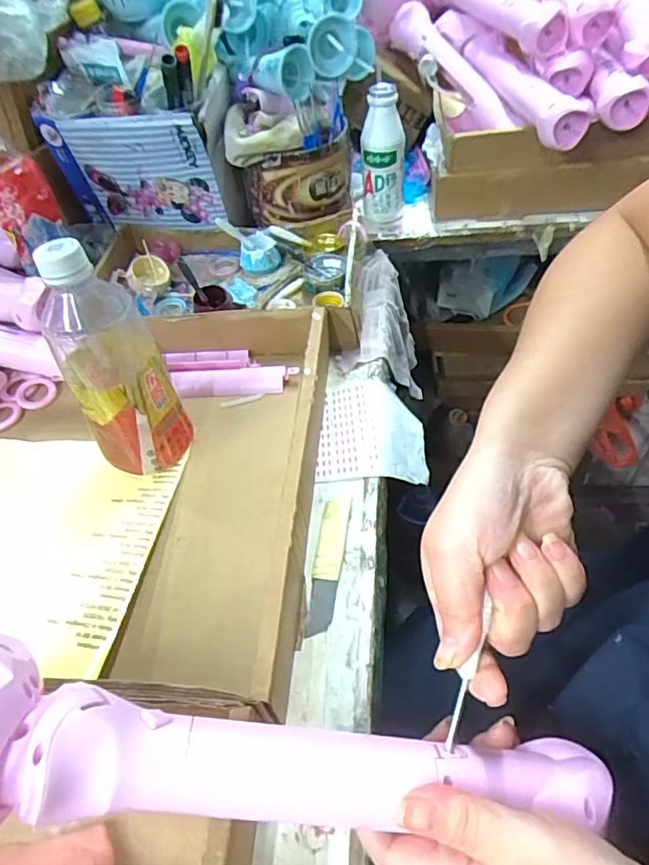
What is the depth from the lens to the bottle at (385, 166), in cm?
64.8
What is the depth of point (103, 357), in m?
0.377
